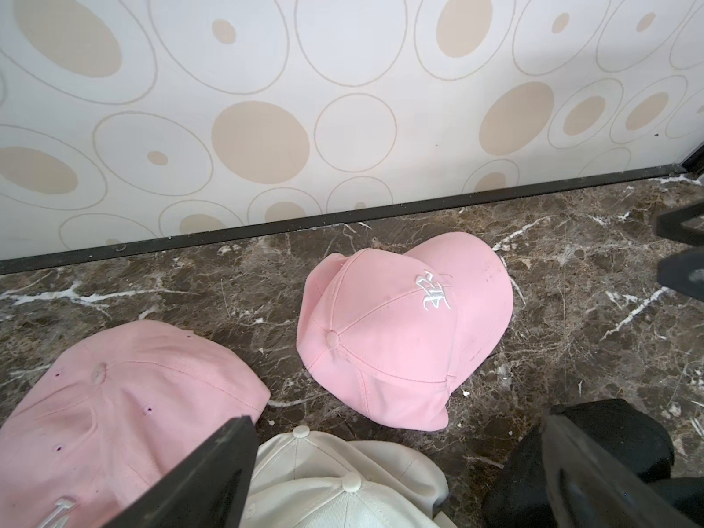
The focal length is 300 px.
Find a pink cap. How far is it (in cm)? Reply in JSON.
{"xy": [404, 320], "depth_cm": 27.1}
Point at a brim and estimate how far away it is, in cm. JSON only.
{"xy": [463, 259], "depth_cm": 36.2}
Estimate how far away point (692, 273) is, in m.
0.173
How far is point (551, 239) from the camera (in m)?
0.443
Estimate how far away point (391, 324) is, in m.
0.267
